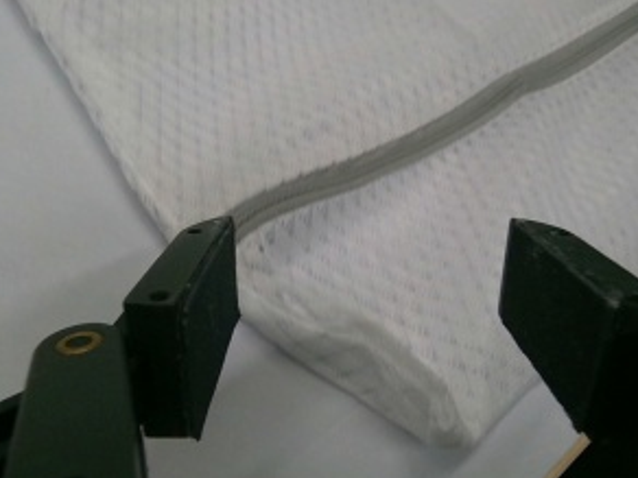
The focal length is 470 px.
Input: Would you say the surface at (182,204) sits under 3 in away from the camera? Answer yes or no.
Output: no
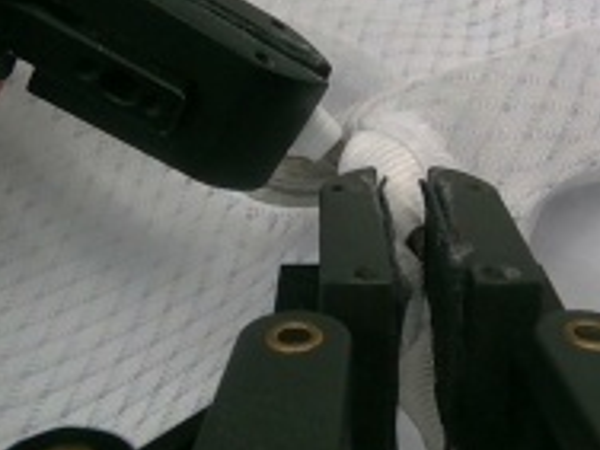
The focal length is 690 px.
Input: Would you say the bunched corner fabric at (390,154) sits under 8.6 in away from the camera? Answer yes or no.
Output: yes
